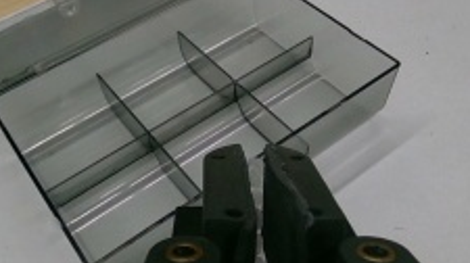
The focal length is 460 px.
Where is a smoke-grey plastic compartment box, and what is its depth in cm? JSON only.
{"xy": [176, 59], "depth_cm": 30.0}
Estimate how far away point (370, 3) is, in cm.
32.8
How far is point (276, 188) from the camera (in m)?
0.098
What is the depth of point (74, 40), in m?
0.326
